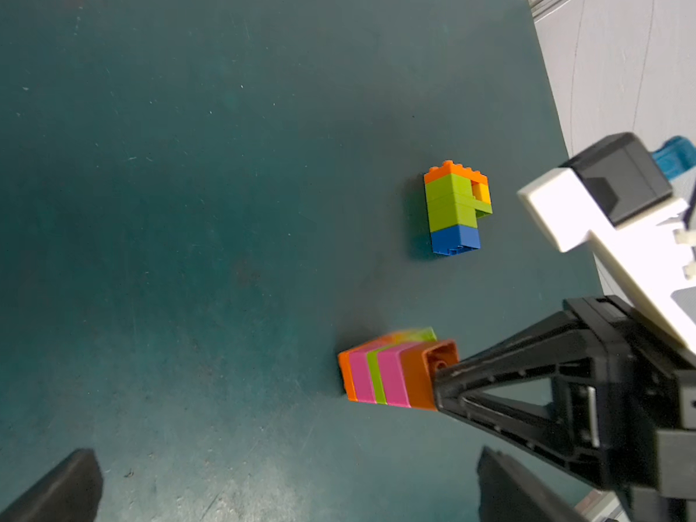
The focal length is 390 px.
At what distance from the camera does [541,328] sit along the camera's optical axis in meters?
0.222

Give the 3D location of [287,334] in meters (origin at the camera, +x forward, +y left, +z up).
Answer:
(0.260, 0.043, -0.046)

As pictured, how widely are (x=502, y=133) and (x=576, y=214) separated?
0.404 metres

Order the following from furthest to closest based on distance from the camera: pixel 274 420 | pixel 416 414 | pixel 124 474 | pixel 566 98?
pixel 566 98 → pixel 416 414 → pixel 274 420 → pixel 124 474

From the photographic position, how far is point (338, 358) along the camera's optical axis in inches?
11.26

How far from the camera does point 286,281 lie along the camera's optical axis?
268mm

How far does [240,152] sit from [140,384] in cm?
15.2

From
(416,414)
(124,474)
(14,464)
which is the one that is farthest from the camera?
(416,414)

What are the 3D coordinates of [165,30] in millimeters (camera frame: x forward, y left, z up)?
(240, 121, 142)

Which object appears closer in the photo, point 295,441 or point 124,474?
point 124,474

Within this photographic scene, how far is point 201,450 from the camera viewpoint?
0.209 m

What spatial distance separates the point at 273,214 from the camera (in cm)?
27.1

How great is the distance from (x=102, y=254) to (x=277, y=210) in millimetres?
119

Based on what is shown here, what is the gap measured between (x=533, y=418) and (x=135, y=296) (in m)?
0.218

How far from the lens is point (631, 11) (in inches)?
25.97

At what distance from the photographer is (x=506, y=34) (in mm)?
621

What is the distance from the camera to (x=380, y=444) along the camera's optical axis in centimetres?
29.9

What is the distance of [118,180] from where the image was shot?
0.203 m

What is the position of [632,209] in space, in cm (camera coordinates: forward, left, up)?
(17.5, -11.2, 2.0)

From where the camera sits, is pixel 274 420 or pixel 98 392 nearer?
pixel 98 392

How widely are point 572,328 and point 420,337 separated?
0.311 ft

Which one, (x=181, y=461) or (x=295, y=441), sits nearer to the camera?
(x=181, y=461)

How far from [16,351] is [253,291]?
0.128 metres
